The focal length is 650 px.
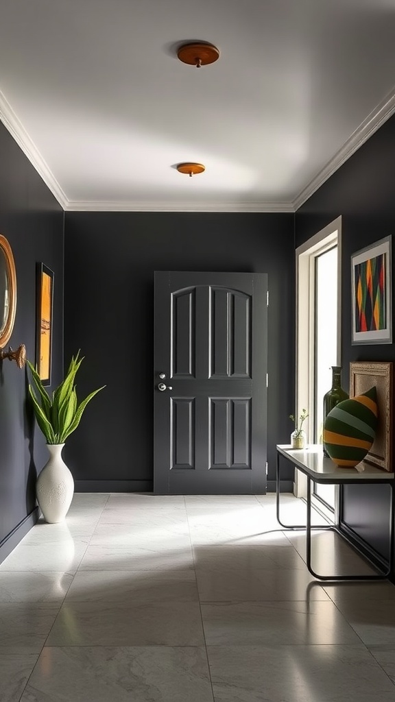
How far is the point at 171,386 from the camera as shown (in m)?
5.64

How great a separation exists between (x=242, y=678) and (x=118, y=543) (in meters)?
1.82

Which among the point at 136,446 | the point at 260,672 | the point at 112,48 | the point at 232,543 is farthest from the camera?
the point at 136,446

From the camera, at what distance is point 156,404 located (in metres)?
5.63

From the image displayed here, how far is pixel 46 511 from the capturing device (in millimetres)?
4504

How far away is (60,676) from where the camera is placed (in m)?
2.34

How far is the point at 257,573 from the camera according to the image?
350 centimetres

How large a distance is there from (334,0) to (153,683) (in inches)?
103

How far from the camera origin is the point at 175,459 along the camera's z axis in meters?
5.65

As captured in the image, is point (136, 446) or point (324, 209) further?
point (136, 446)

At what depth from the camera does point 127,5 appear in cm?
253

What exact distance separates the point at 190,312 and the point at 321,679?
366cm

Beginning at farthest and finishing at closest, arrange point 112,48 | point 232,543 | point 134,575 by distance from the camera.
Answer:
point 232,543 → point 134,575 → point 112,48

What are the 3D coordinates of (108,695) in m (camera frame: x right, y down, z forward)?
(-0.30, 1.17, 2.22)

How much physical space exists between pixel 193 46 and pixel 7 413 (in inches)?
87.1

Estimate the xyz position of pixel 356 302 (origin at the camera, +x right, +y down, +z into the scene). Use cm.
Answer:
(98, -30, 401)

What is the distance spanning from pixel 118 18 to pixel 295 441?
2684mm

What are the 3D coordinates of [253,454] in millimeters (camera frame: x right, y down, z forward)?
(486, 904, 5695)

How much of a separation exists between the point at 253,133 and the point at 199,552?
2536mm

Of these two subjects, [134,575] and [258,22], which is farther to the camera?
[134,575]

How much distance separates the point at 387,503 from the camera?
349 centimetres

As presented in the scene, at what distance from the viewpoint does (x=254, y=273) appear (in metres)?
5.68

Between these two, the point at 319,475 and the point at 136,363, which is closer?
the point at 319,475
